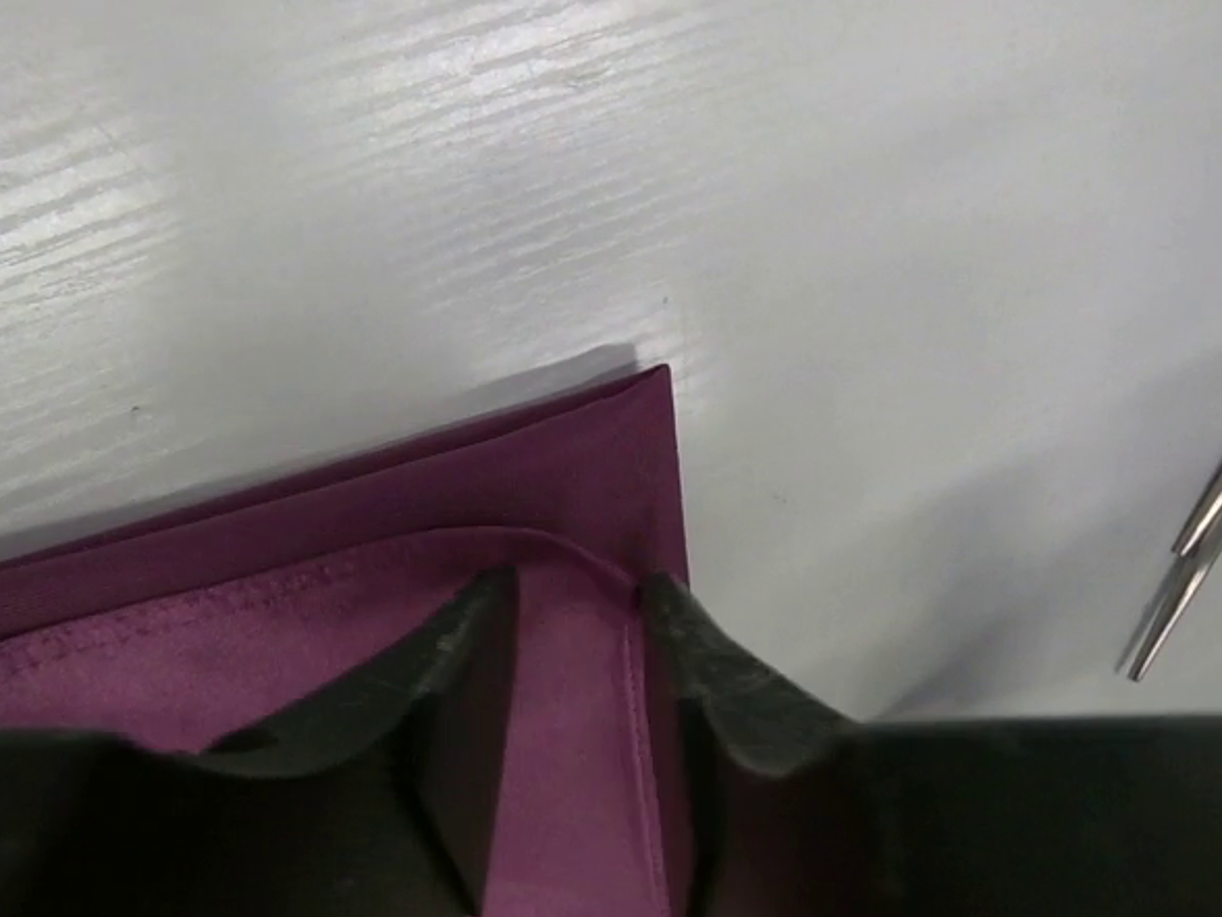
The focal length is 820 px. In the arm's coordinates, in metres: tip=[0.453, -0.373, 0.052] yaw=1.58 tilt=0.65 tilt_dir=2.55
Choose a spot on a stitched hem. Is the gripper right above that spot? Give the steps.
Stitched hem: pixel (562, 549)
Where the gripper would land: (532, 531)
Error right in the image ≈ 0.007 m
Error up in the image ≈ -0.006 m
Image right, in the arm's axes = (cos(yaw), sin(yaw)) = (cos(1.58), sin(1.58)) = (-0.009, 1.000)
Image up, in the arm's axes = (-sin(yaw), cos(yaw)) = (-1.000, -0.009)
Move = error right × image right + error up × image up = 0.007 × (-0.009, 1.000) + (-0.006) × (-1.000, -0.009) = (0.006, 0.007) m
Target = tip + move = (0.453, -0.373) + (0.006, 0.007) = (0.459, -0.366) m
Distance to move = √(0.006² + 0.007²) = 0.009 m
Lined up (within 0.02 m)? 0.009 < 0.02, so yes
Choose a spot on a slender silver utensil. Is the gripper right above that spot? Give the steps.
Slender silver utensil: pixel (1202, 541)
Where the gripper would land: (532, 531)
Error right in the image ≈ 0.244 m
Error up in the image ≈ -0.049 m
Image right, in the arm's axes = (cos(yaw), sin(yaw)) = (cos(1.58), sin(1.58)) = (-0.009, 1.000)
Image up, in the arm's axes = (-sin(yaw), cos(yaw)) = (-1.000, -0.009)
Move = error right × image right + error up × image up = 0.244 × (-0.009, 1.000) + (-0.049) × (-1.000, -0.009) = (0.047, 0.244) m
Target = tip + move = (0.453, -0.373) + (0.047, 0.244) = (0.500, -0.129) m
Distance to move = √(0.047² + 0.244²) = 0.248 m
Lined up (within 0.02 m)? 0.248 ≥ 0.02, so no
